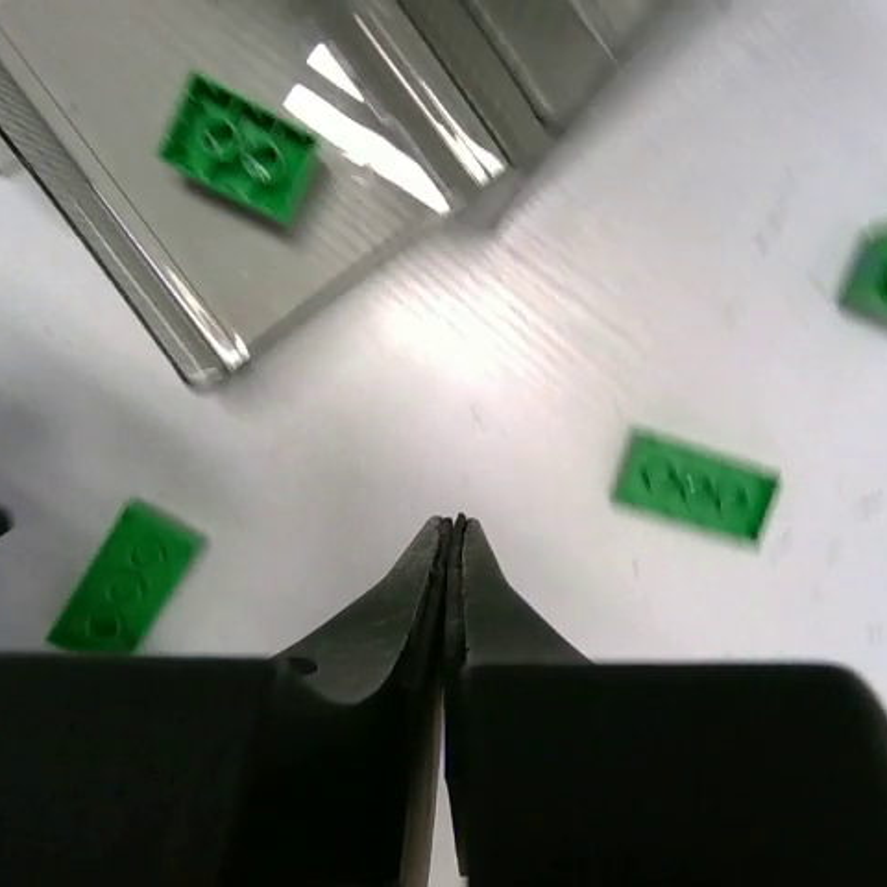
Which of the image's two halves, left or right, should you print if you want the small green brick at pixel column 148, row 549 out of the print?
right
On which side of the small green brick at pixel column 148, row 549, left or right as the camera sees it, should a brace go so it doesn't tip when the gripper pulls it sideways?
right
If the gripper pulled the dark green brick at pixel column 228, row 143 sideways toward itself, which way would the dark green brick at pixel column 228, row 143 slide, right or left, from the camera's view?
right
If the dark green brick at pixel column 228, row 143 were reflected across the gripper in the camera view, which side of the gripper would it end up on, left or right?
right
